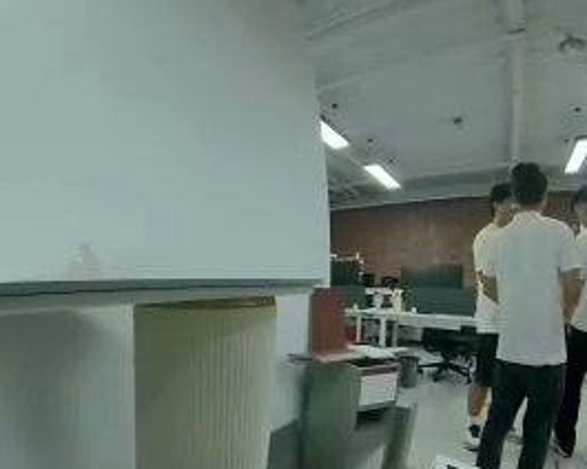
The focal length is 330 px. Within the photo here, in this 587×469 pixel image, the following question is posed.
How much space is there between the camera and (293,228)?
5.307ft

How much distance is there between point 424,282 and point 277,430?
7.519ft

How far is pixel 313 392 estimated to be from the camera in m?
1.583

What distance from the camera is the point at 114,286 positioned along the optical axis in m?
0.276

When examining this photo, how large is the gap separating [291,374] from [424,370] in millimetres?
3140

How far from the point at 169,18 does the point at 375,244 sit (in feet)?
16.313

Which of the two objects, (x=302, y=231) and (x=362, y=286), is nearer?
(x=302, y=231)

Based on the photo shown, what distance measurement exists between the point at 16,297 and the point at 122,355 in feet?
2.299

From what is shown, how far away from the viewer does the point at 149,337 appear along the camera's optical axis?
512mm

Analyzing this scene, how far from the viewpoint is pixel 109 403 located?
0.718 m

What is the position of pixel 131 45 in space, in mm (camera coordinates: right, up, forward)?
(-430, 612, 930)

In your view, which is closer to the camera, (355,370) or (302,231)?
(355,370)

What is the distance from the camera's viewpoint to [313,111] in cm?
197.0

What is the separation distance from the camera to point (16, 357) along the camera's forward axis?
521 mm

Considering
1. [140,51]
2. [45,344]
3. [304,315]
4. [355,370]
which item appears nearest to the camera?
[45,344]

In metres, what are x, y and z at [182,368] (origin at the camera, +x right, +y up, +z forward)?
(-0.165, -0.214, 0.491)

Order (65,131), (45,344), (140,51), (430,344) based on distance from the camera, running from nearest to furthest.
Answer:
1. (45,344)
2. (65,131)
3. (140,51)
4. (430,344)

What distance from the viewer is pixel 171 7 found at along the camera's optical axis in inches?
43.92

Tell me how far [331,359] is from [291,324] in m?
0.265

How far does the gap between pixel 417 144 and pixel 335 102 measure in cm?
152.1

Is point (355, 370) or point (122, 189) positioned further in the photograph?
point (355, 370)

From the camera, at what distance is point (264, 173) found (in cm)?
145.3

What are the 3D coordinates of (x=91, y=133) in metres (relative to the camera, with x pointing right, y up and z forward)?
(-0.488, 0.290, 0.770)
